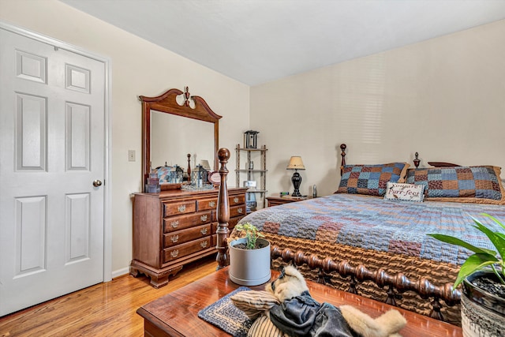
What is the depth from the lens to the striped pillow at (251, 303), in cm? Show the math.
Edges: (231, 302), (279, 302)
Physical size parallel to the image plane ~ 13.9 cm
Size in pixels = 279 - 231 = 48 px
Focal length ~ 240 px
Distance = focal length * physical size / size in pixels = 240 * 13.9 / 48 = 69.5 cm
